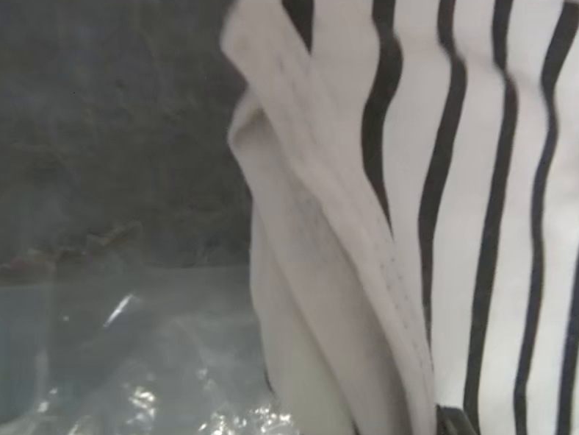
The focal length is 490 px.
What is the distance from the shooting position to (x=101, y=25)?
112mm

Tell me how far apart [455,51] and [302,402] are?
81 mm

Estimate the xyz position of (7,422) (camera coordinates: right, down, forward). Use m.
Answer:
(-0.058, 0.040, 0.125)

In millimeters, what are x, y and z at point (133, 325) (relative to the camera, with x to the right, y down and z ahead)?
(-34, 22, 124)

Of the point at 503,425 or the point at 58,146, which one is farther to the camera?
the point at 503,425

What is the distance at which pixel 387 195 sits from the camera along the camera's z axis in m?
0.120

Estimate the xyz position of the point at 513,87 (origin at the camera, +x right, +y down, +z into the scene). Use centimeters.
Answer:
(5.8, -3.1, 11.6)

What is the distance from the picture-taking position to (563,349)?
5.27 inches

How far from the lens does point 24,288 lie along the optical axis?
0.120 meters

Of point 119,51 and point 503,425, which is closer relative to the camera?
point 119,51

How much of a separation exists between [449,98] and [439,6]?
0.021 meters

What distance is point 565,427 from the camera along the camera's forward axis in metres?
0.140

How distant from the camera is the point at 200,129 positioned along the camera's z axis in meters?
0.118

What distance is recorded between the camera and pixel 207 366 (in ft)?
0.418

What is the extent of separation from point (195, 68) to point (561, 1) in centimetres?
9.3

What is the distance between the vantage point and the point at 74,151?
0.117 metres

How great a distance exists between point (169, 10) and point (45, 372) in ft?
0.259

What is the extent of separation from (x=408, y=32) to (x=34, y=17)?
0.262 ft

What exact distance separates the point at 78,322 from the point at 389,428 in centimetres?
7.4

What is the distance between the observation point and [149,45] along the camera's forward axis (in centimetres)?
11.4
